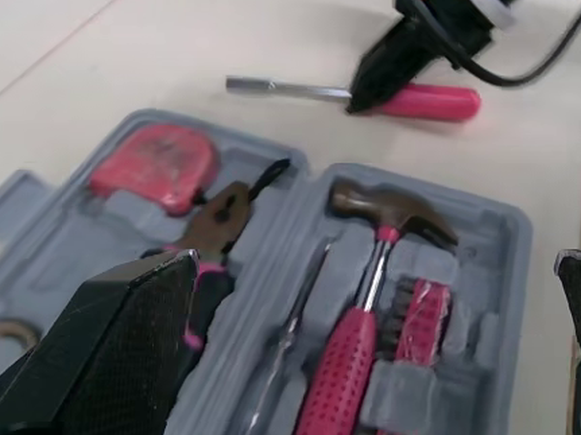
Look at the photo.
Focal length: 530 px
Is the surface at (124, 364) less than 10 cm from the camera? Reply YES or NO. YES
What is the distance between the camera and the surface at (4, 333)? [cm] Around 25.3 cm
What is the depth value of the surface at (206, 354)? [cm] Around 23.9 cm
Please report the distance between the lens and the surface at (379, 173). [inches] Around 12.1 in
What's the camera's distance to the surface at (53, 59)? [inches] Around 16.2 in
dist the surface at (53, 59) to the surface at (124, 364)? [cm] Around 39.8 cm
